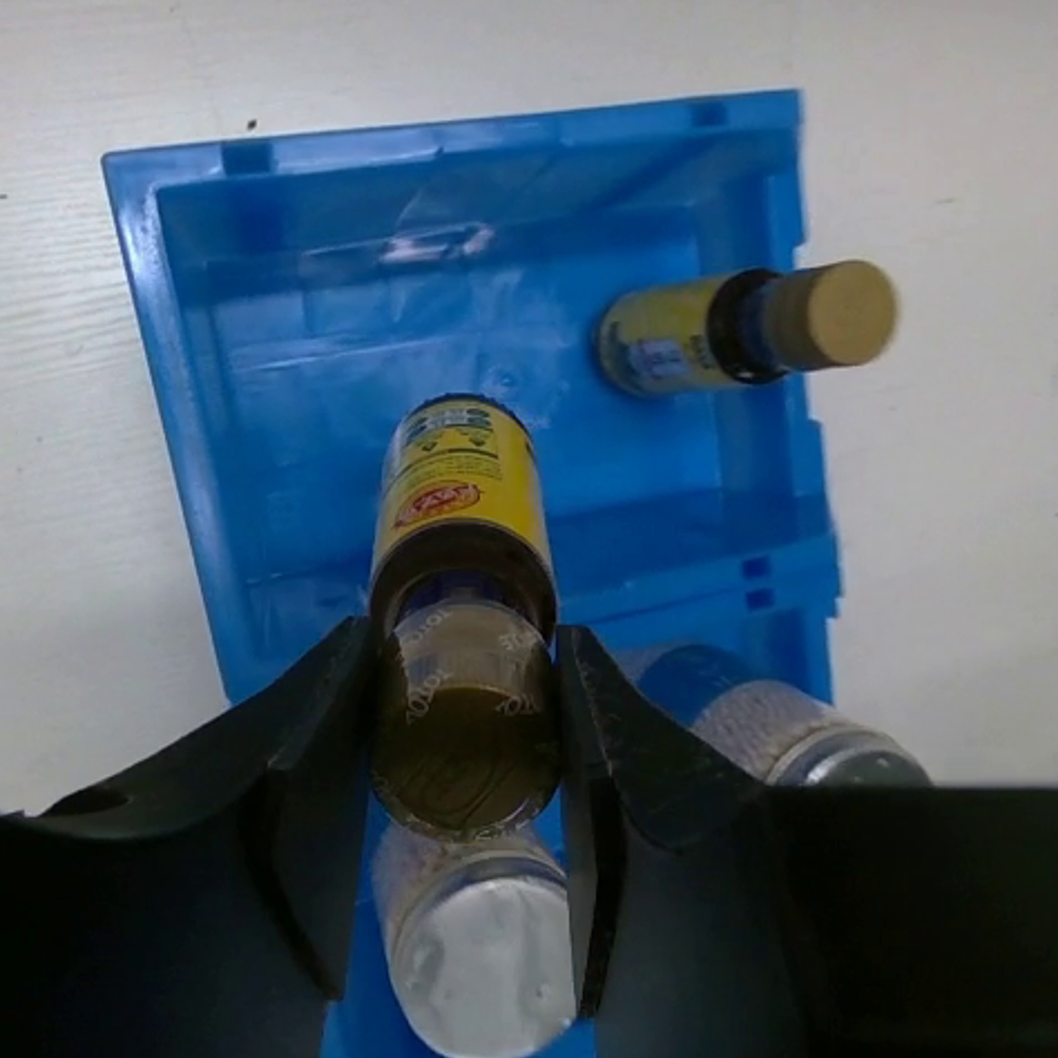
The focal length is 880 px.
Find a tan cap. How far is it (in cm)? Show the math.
Location: (831, 318)
Edges: (761, 323), (897, 308)
Size in the image = √((897 − 761)² + (323 − 308)²) = 137 px
True size ≈ 3.6 cm
Distance from the camera = focal length × true size ÷ size in the image = 880 × 3.6 ÷ 137 = 23.1 cm
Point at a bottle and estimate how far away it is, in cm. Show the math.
Location: (755, 324)
Edges: (737, 272), (758, 382)
Size in the image = √((758 − 737)² + (382 − 272)²) = 112 px
True size ≈ 3.5 cm
Distance from the camera = focal length × true size ÷ size in the image = 880 × 3.5 ÷ 112 = 27.5 cm
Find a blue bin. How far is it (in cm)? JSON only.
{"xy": [329, 280], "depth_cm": 34.5}
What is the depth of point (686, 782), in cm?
8.0
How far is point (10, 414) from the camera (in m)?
0.327
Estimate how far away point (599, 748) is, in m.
0.091
